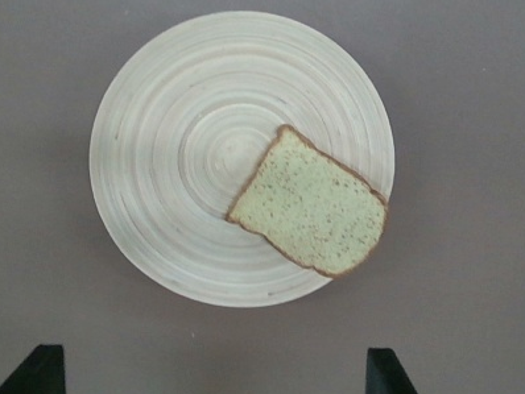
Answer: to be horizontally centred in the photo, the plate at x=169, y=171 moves right.
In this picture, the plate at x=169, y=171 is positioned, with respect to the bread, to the left.
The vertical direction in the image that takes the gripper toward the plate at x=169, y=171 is up.
